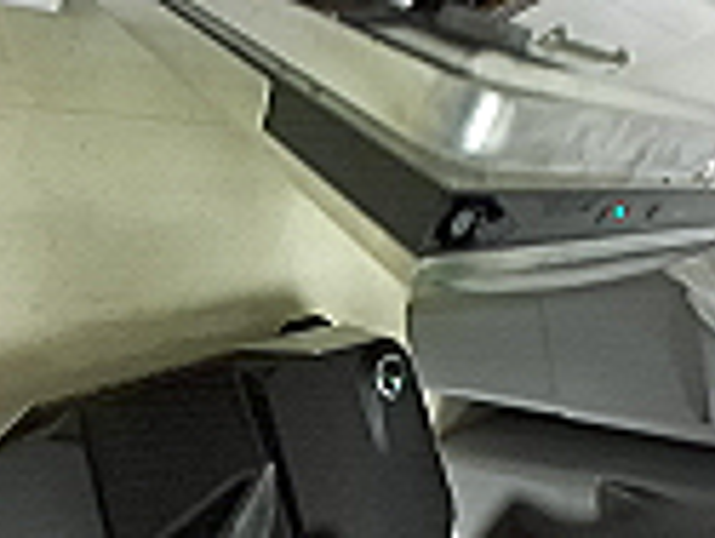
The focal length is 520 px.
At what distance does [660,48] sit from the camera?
42.65 inches

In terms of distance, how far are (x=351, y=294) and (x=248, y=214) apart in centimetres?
26.0

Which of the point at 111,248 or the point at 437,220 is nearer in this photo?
the point at 437,220

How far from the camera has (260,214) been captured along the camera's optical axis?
922 mm

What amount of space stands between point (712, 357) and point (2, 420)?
0.802 m

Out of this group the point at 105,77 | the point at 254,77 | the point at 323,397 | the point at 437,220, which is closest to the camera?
the point at 437,220

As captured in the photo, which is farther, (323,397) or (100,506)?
(323,397)

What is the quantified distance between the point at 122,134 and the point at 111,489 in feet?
1.731

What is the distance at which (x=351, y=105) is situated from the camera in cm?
25.7

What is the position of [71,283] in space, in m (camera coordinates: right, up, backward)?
(-0.406, -0.020, -0.730)

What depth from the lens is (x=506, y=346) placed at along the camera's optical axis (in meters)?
0.919

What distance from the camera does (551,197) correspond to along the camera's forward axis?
0.820 feet

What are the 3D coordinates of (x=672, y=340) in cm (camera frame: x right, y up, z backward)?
(41.7, -9.5, -69.7)

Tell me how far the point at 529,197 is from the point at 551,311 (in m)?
0.655

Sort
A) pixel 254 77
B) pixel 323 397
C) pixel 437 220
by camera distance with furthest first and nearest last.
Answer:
pixel 323 397, pixel 254 77, pixel 437 220

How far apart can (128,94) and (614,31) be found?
0.871 metres

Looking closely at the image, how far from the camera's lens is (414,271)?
21.9cm

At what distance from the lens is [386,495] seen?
2.120 ft

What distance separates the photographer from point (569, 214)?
26.7 cm

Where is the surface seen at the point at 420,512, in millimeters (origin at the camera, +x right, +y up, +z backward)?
(81, -313, -670)

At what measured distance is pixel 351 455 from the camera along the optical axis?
0.632 m

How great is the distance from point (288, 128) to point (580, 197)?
0.155m
